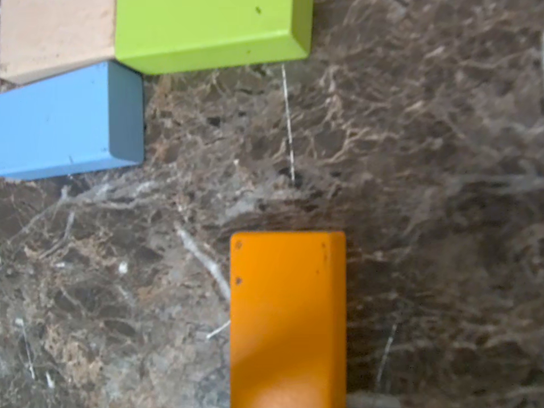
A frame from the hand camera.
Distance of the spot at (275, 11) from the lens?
~0.099 m
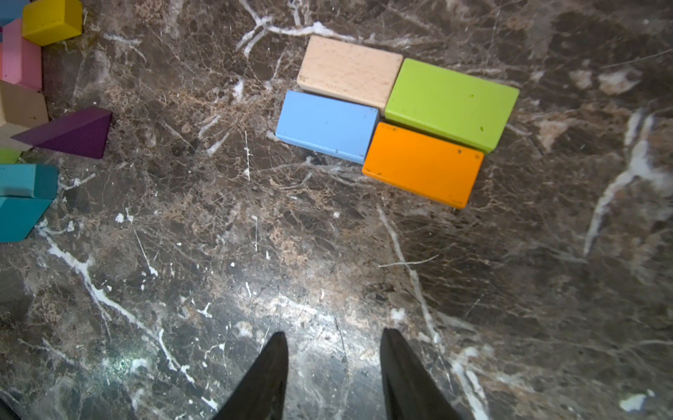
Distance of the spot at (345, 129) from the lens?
~0.139 m
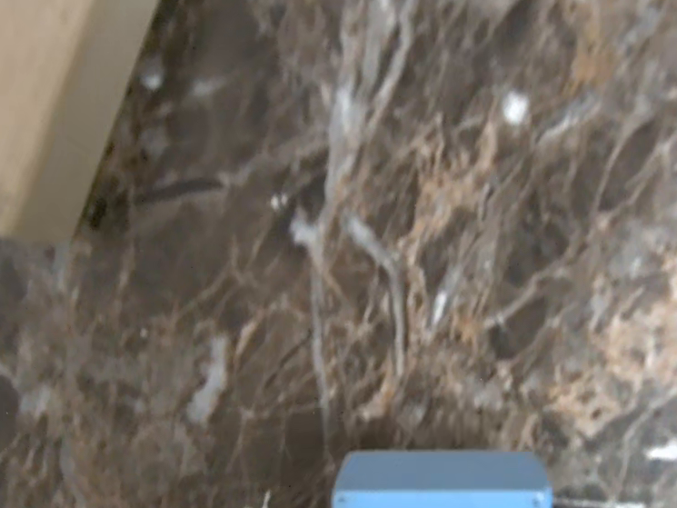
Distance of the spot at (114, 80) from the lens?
~0.113 m
